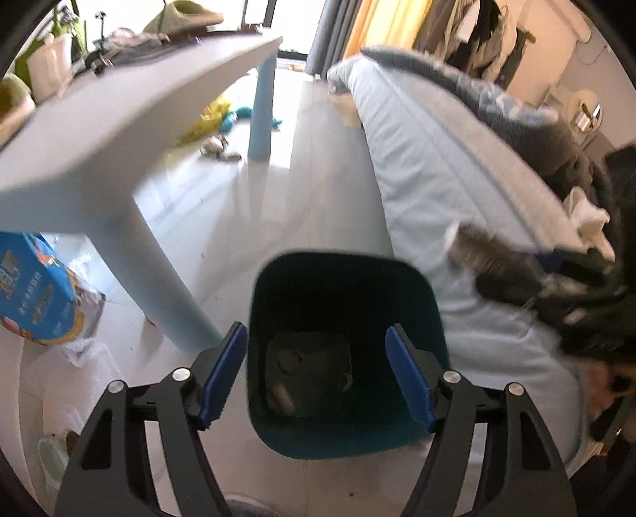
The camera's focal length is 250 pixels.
In camera coordinates, point (252, 178) has a depth of 0.725 metres.
Between point (376, 206) and point (417, 98), the nearer to the camera turns out to be point (417, 98).
As the crow flies, point (503, 299) to point (376, 206) is 0.699 metres.
